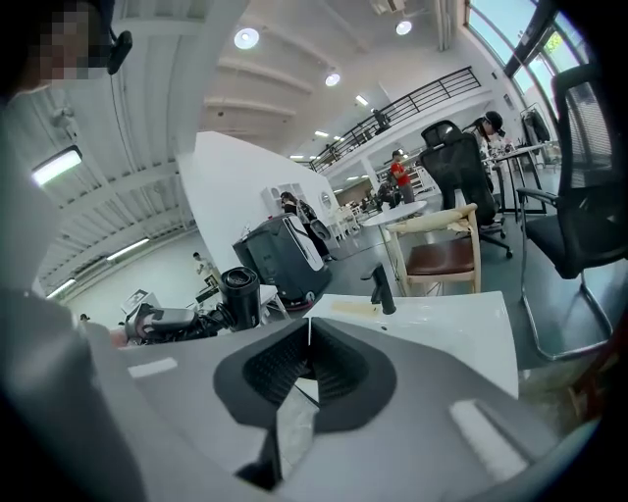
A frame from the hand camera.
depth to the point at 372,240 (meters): 2.81
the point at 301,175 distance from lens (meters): 3.86
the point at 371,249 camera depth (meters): 2.42
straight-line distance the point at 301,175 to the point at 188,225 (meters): 3.57
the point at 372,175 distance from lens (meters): 4.83
